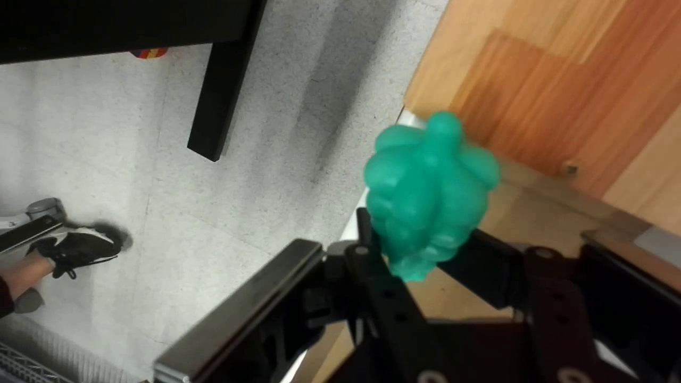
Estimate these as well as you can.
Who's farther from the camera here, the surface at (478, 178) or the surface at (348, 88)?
the surface at (348, 88)
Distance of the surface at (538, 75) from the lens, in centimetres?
approximately 12.7 centimetres
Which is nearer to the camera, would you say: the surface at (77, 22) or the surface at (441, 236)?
the surface at (441, 236)
